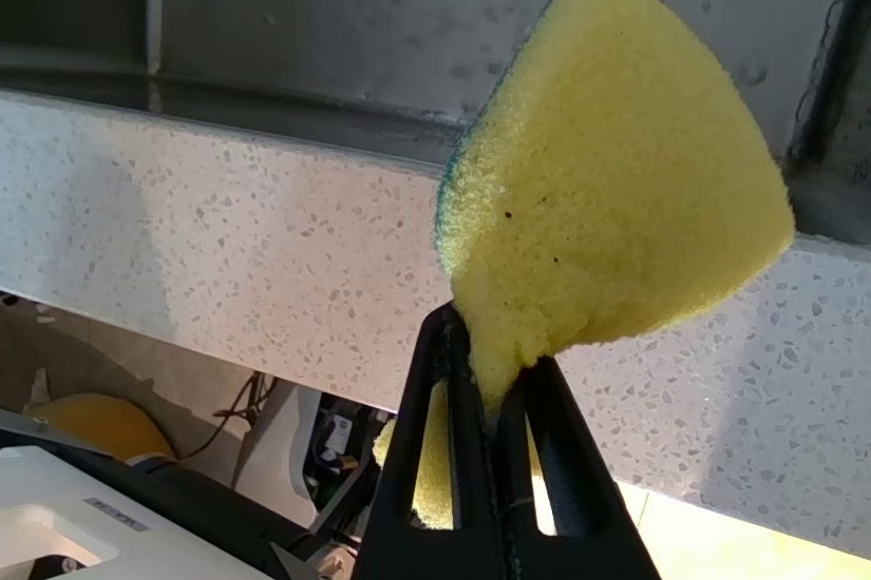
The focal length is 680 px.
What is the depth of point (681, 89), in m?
0.11
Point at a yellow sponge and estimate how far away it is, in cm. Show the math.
Location: (616, 214)
Opposite edges: (436, 240), (737, 94)
Apparent size = √((737 - 436)² + (240 - 94)²) = 335 px
Actual size ≈ 5.7 cm
Distance from the camera = focal length · actual size / apparent size = 680 · 5.7 / 335 = 11.6 cm
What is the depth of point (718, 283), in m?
0.12
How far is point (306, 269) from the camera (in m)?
0.30
